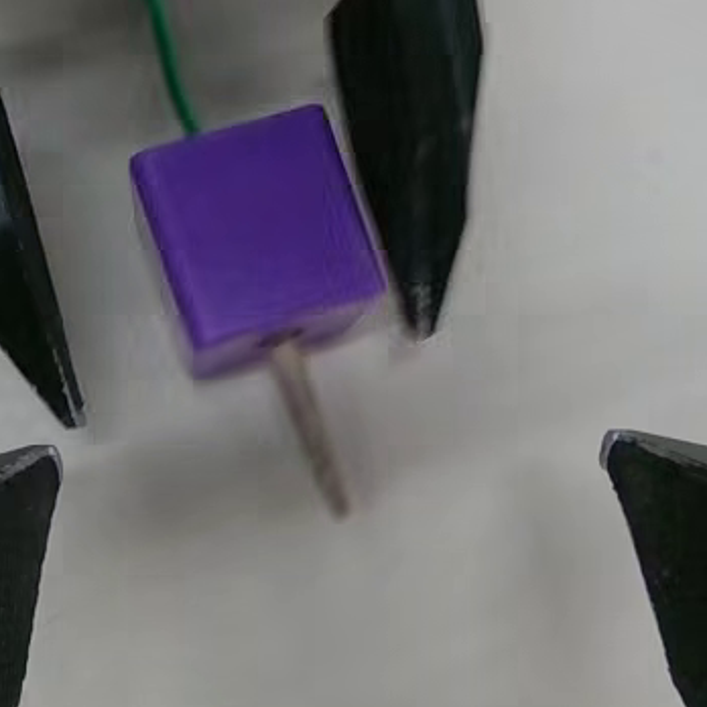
Prompt: teleop here, will the purple block seen at <259, 234> fit between the pads at 0.012 m open? Return a boolean.
Response: False

